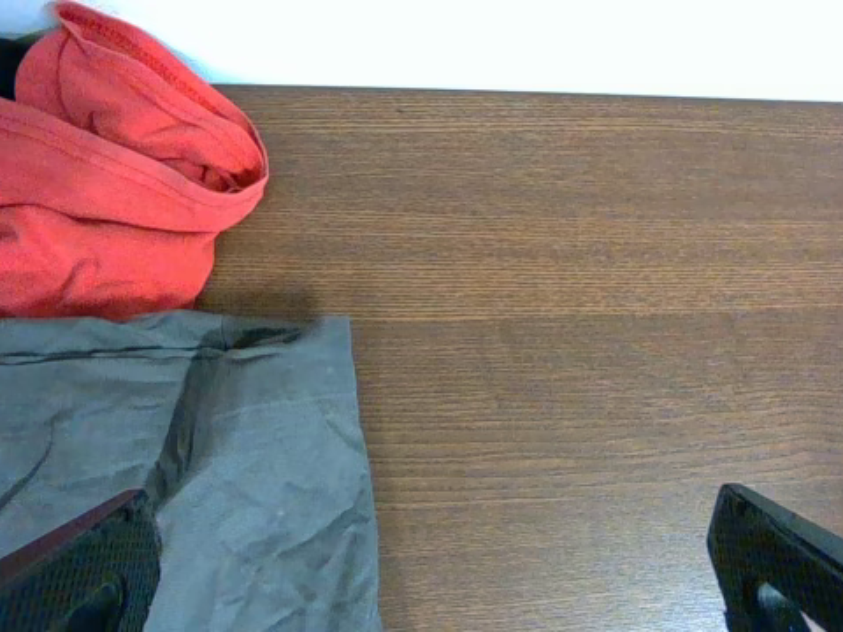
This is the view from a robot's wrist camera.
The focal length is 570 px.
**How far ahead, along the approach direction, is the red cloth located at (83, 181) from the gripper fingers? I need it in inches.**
8.6 in.

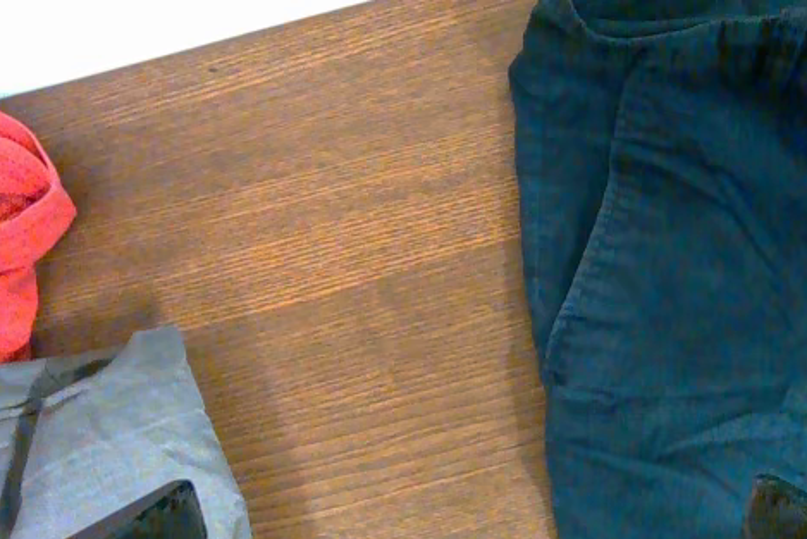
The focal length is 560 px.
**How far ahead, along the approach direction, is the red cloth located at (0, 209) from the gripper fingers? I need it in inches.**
7.4 in.

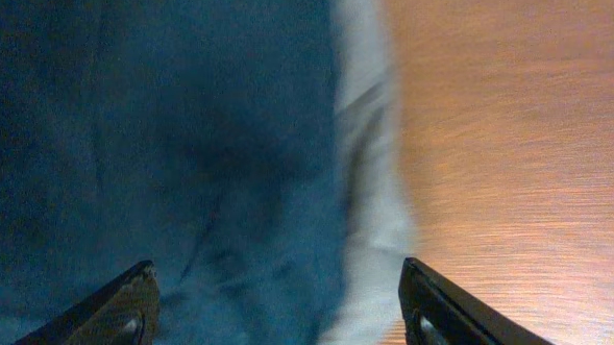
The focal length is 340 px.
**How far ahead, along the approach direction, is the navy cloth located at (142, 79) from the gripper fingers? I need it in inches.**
5.7 in.

